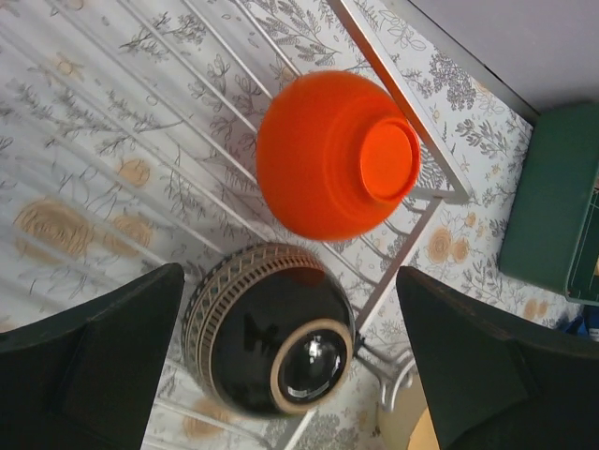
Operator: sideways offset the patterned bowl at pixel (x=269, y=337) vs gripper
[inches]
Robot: Left 0.4 in.
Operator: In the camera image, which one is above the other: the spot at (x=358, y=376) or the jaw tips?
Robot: The jaw tips.
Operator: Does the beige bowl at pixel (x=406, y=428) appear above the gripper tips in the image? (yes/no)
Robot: No.
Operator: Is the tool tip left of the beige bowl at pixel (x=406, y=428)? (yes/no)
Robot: Yes.
